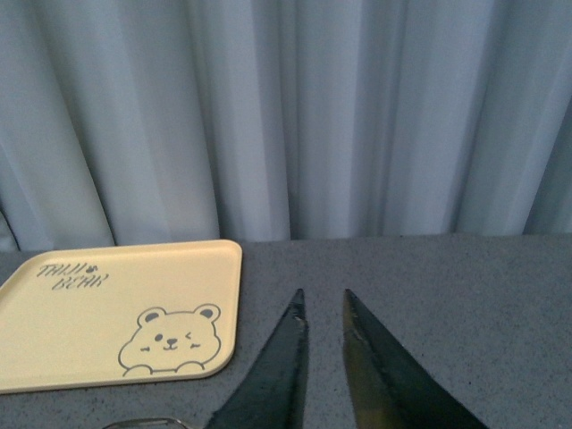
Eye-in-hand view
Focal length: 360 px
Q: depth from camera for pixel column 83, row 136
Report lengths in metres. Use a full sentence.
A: The range from the camera to pixel column 83, row 136 is 0.471 metres.
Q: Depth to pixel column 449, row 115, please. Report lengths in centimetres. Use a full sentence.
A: Pixel column 449, row 115 appears at a camera distance of 46.1 centimetres.
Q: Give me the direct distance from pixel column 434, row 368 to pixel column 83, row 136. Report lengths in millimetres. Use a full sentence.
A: The estimated distance from pixel column 83, row 136 to pixel column 434, row 368 is 503 millimetres.
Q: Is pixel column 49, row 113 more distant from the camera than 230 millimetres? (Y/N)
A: Y
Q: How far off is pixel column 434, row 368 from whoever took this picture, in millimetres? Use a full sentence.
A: The camera sees pixel column 434, row 368 at a depth of 340 millimetres.
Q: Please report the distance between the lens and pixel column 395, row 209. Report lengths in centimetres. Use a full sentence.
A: Looking through the camera, pixel column 395, row 209 is about 55.5 centimetres away.
